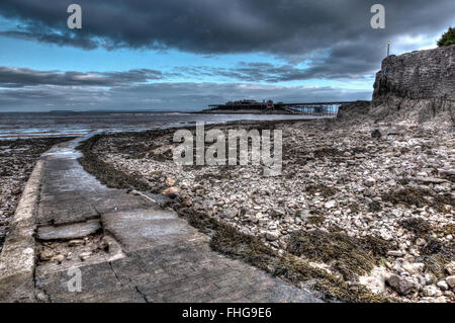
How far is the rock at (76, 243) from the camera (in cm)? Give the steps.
Endpoints: (67, 244), (83, 240)
True size ≈ 23.8 cm
Size in the image = √((83 - 67)² + (244 - 240)²) = 16 px
Focal length ≈ 270 px
Depth = focal length · true size / size in the image = 270 · 23.8 / 16 = 401.6 cm
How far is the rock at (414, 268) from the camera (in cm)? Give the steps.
Endpoints: (401, 266), (423, 268)
True size ≈ 29.1 cm
Size in the image = √((423 - 401)² + (268 - 266)²) = 22 px
Depth = focal length · true size / size in the image = 270 · 29.1 / 22 = 357.1 cm
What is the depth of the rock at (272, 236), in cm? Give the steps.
Endpoints: (265, 236), (280, 234)
True size ≈ 24.4 cm
Size in the image = √((280 - 265)² + (236 - 234)²) = 15 px
Depth = focal length · true size / size in the image = 270 · 24.4 / 15 = 439.2 cm
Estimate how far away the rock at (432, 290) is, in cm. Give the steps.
Endpoints: (422, 292), (440, 290)
True size ≈ 20.7 cm
Size in the image = √((440 - 422)² + (292 - 290)²) = 18 px
Depth = focal length · true size / size in the image = 270 · 20.7 / 18 = 310.5 cm
